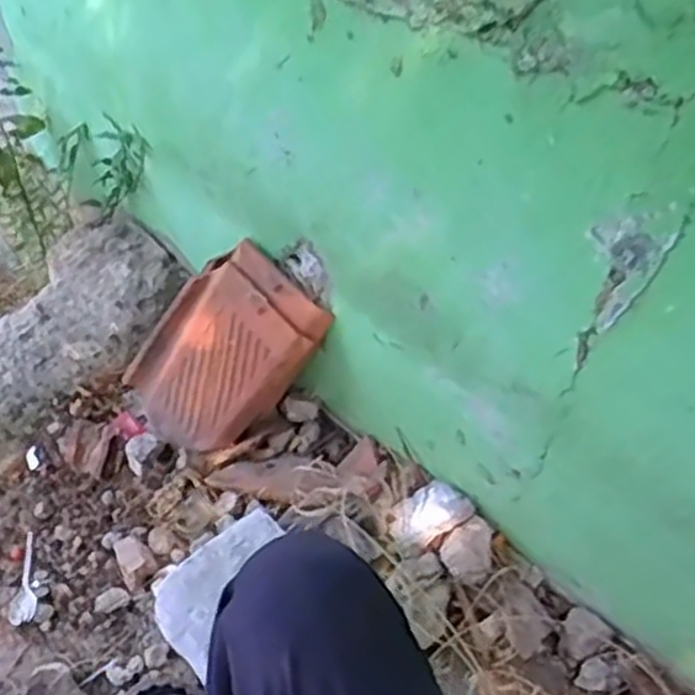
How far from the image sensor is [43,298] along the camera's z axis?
4.629 ft

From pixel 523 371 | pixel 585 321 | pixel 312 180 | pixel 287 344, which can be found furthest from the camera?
pixel 287 344

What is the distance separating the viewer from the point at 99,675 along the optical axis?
3.415 ft

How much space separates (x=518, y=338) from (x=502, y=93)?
0.269 m

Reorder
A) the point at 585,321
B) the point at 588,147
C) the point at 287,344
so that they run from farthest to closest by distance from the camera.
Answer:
1. the point at 287,344
2. the point at 585,321
3. the point at 588,147

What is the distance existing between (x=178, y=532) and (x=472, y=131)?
66.4cm

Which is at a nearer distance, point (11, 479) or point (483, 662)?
point (483, 662)

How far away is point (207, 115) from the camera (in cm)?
119.5

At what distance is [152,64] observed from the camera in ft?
4.047

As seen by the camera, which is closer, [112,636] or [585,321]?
[585,321]

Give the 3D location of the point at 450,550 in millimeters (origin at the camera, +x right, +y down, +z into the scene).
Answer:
(133, 268, 1130)

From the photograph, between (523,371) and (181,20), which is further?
(181,20)

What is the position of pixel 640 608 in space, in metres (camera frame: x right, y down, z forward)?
(0.340, 0.308, 1.030)

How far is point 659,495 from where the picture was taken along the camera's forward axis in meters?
0.936

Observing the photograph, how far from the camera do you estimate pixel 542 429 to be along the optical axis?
1.014m

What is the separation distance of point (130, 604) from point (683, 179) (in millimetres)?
827

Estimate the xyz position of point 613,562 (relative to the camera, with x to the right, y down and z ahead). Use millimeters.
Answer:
(307, 254, 1027)

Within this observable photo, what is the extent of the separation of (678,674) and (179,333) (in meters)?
0.813

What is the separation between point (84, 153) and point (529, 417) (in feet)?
2.998

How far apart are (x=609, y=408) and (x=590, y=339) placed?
0.083 m

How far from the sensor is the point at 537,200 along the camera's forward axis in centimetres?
85.3

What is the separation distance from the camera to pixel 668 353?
2.757 ft

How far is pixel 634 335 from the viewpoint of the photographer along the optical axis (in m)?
0.858
